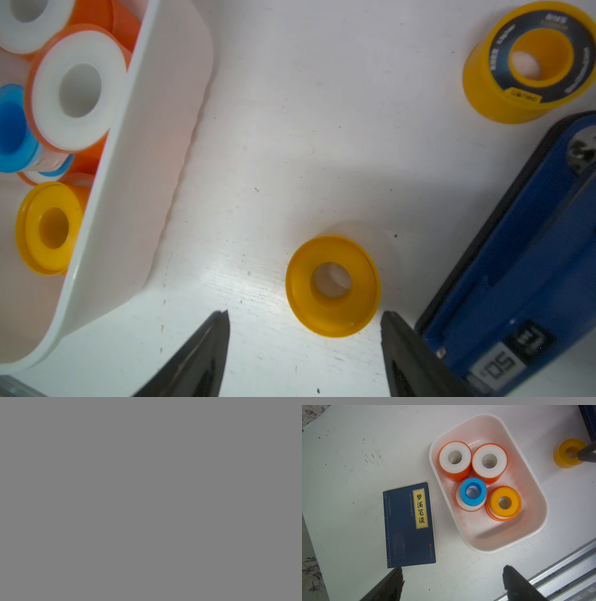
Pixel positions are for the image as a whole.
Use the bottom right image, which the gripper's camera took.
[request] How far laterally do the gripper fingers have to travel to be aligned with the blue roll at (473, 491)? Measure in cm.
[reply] 3.7 to the right
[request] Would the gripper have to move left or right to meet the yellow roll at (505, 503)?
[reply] right
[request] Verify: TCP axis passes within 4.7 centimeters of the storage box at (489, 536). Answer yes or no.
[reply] No
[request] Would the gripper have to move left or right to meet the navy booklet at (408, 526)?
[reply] left
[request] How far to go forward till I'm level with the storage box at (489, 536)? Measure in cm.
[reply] 14.3
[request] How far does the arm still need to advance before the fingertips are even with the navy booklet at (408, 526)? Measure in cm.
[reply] 17.3
